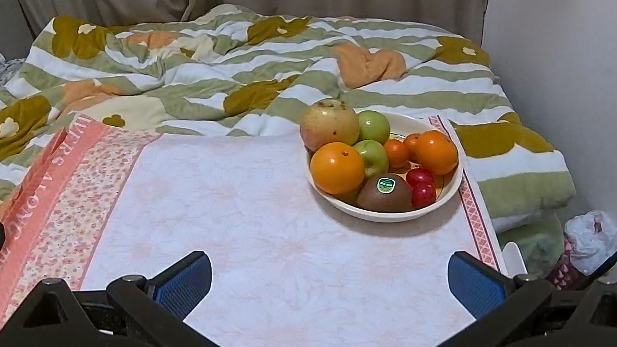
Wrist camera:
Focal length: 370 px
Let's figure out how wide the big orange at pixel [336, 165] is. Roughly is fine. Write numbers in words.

Six centimetres.

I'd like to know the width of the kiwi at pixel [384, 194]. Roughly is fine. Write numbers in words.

Six centimetres.

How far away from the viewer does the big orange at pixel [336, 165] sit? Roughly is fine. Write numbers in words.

Forty centimetres.

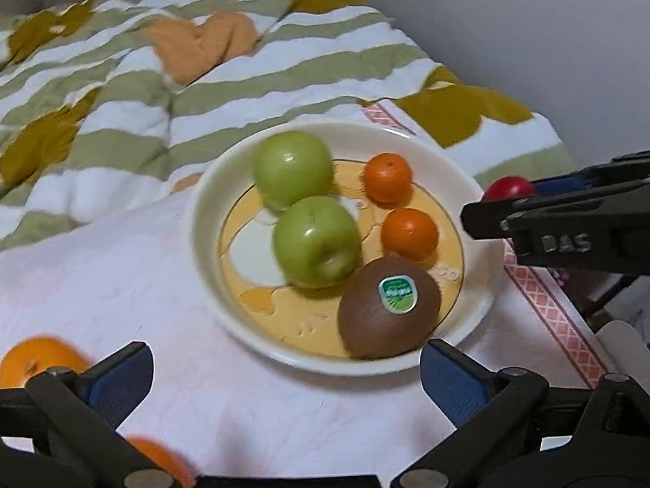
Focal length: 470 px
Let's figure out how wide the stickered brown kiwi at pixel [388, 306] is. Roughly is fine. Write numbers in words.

Six centimetres.

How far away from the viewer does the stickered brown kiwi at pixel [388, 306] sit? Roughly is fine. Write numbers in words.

Twenty-four centimetres.

